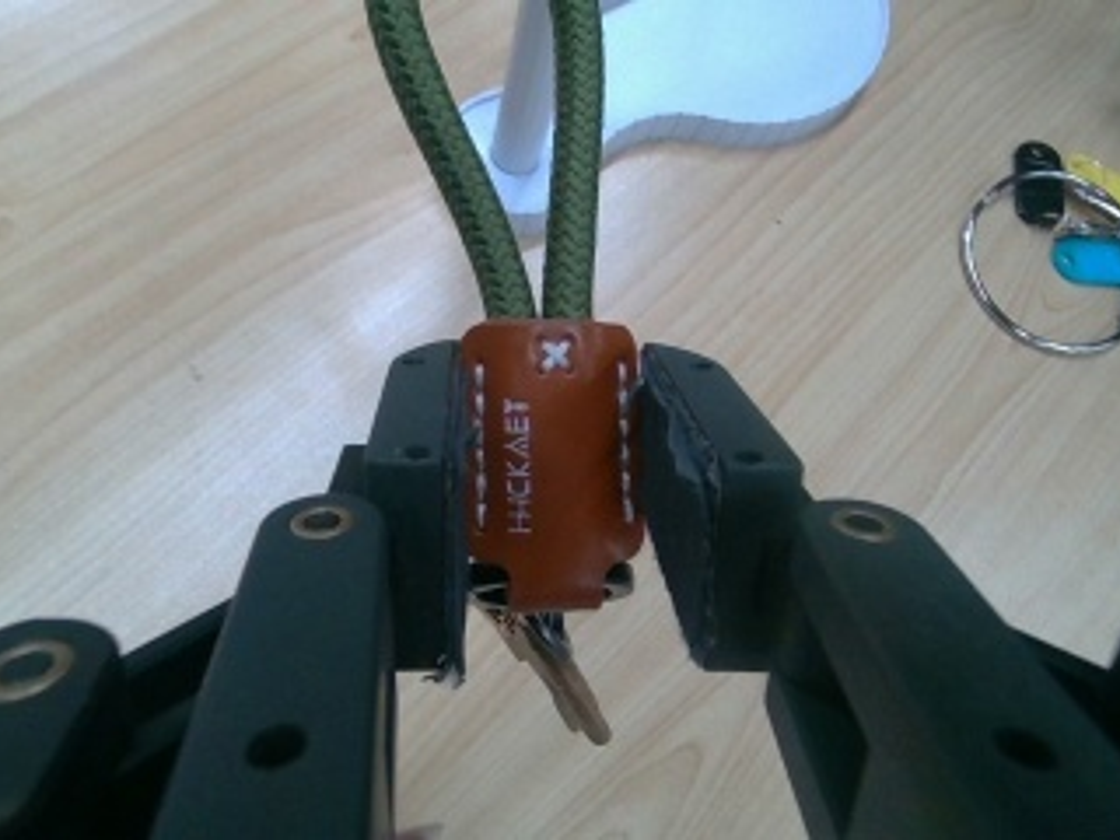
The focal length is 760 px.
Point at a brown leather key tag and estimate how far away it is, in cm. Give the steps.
Position in the image: (547, 369)
Endpoints: (547, 321), (559, 612)
Apparent span = √((559 - 547)² + (612 - 321)²) = 291 px
Actual span ≈ 4.1 cm
Distance from the camera = focal length × actual span / apparent span = 760 × 4.1 / 291 = 10.7 cm
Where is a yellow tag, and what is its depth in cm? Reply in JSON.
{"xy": [1083, 166], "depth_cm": 34.8}
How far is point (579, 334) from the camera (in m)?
0.11
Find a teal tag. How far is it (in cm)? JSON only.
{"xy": [1093, 260], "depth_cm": 33.8}
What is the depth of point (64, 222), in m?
0.28
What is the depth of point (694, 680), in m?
0.26
